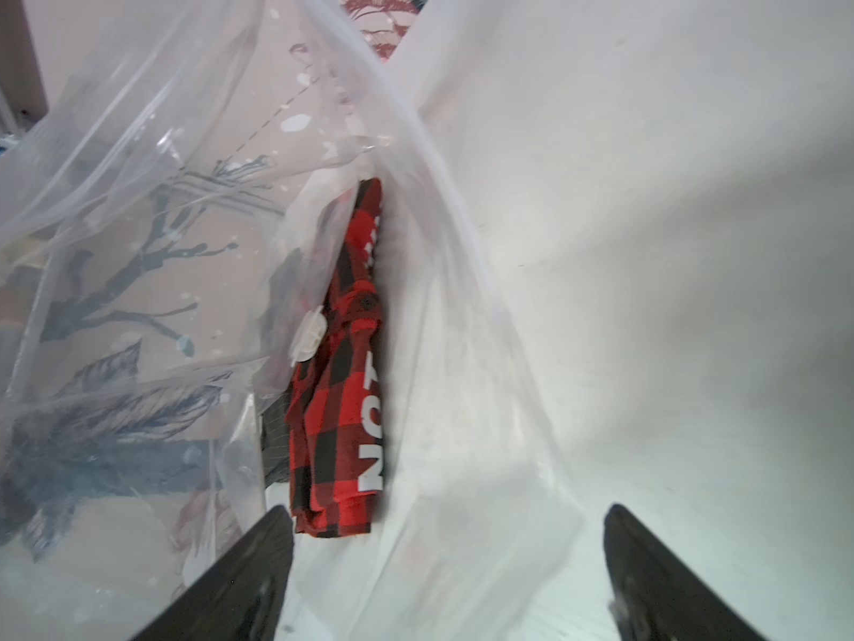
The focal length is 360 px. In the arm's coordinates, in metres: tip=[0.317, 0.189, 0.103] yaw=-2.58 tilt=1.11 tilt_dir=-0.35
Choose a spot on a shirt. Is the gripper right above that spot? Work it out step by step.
Shirt: at (341, 389)
Going straight down, the gripper lands at: (616, 497)
Offset right in the picture ≈ -0.207 m
Offset up in the picture ≈ 0.061 m
Picture right, in the arm's axes = (cos(yaw), sin(yaw)) = (cos(-2.58), sin(-2.58)) = (-0.846, -0.533)
Picture up, in the arm's axes = (-sin(yaw), cos(yaw)) = (0.533, -0.846)
Move = offset right · picture right + offset up · picture up = -0.207 · (-0.846, -0.533) + 0.061 · (0.533, -0.846) = (0.208, 0.059) m
Target = tip + move = (0.317, 0.189) + (0.208, 0.059) = (0.525, 0.248) m
Distance to move = √(0.208² + 0.059²) = 0.216 m
Lined up (within 0.02 m)? 0.216 ≥ 0.02, so no
